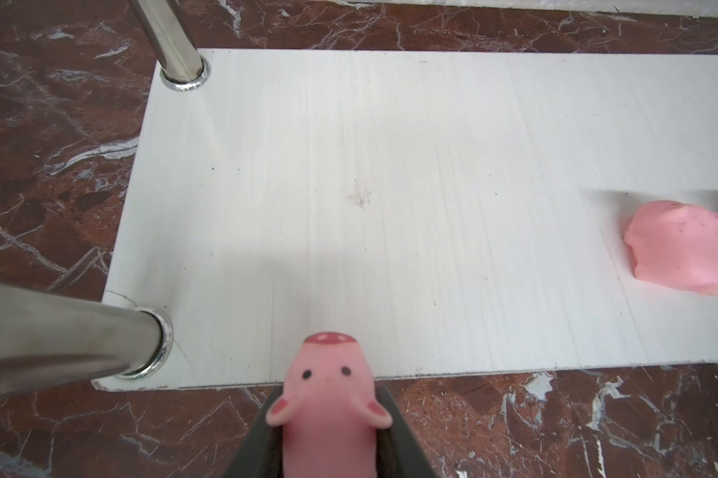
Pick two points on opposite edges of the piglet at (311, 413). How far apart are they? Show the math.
Actual size ≈ 3.4 cm
Endpoints: (267, 413), (388, 413)
Size in the image = 388 - 267 = 121 px
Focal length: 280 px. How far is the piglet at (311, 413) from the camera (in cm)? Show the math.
Distance = focal length × actual size / size in the image = 280 × 3.4 / 121 = 7.9 cm
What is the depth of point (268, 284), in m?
0.141
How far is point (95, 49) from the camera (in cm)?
27.4
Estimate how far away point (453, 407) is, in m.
0.186
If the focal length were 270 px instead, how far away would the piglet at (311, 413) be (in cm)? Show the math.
Distance = focal length × actual size / size in the image = 270 × 3.4 / 121 = 7.6 cm
